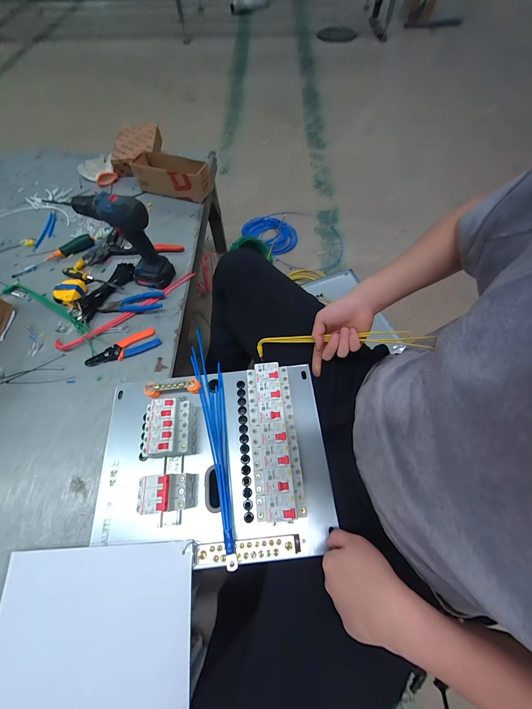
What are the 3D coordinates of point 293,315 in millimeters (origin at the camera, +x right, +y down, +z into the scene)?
(70, -98, 655)

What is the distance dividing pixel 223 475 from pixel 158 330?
1.201ft

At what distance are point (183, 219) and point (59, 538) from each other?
0.841m

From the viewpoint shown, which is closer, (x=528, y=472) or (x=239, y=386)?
(x=528, y=472)

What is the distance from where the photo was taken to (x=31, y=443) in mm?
522

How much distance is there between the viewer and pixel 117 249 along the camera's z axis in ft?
2.482

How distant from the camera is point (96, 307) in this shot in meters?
0.662

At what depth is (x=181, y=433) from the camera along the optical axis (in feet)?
1.503

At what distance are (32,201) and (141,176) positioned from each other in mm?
400

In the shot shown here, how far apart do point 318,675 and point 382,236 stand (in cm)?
165.0

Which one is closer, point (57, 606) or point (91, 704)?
point (91, 704)

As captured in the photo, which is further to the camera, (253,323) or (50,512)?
(253,323)

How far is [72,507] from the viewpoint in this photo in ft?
1.540

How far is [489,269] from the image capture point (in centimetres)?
31.6

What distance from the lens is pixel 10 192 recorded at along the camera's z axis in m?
0.934

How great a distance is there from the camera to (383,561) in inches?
12.94

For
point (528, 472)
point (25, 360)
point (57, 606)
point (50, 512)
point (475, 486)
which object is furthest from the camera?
point (25, 360)

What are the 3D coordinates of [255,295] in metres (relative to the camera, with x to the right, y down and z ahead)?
(-0.025, -0.143, 0.639)

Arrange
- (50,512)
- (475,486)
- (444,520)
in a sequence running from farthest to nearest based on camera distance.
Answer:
(50,512), (444,520), (475,486)

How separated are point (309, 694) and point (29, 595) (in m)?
0.450

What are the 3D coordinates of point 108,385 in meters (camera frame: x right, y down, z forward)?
(-0.341, 0.066, 0.569)

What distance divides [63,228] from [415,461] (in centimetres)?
110.6

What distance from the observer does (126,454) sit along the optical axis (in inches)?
19.51
